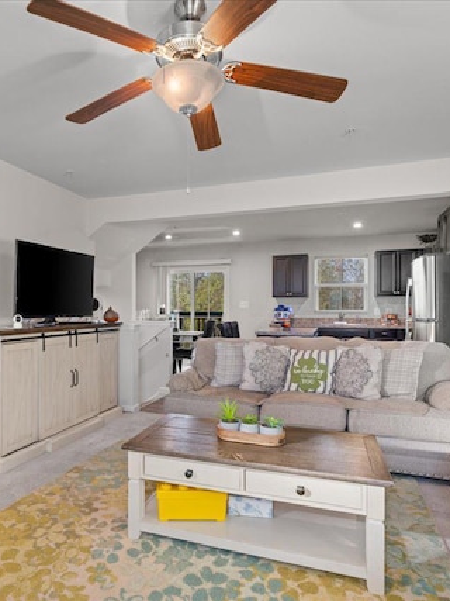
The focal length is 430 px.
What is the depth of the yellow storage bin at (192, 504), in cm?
216.6
